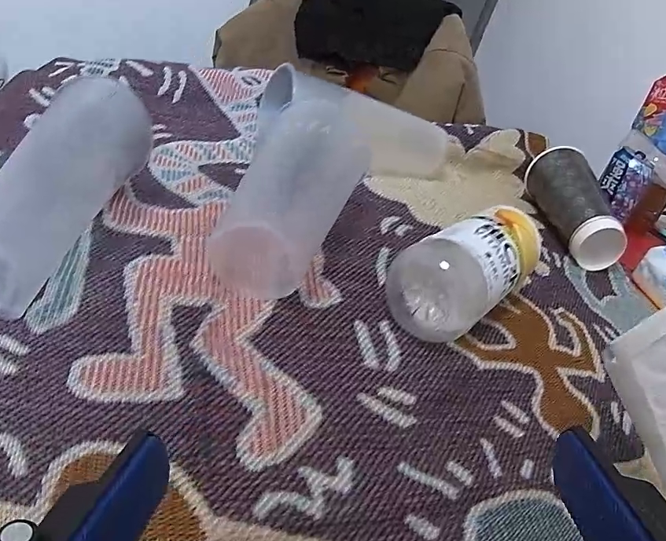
- Point to the dark paper cup, then give the depth in centimeters.
- column 575, row 207, 45 cm
- Check whether the distance from the camera to the point at column 340, row 509 exceeds 10 cm.
- yes
- Point to the yellow cap, then give the depth in centimeters.
- column 520, row 237, 32 cm
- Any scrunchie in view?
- no
- Please report the distance between the lens and the patterned cloth at pixel column 326, row 392. (in centimeters) Roughly is fine. Tell me briefly.
- 24 cm, roughly.
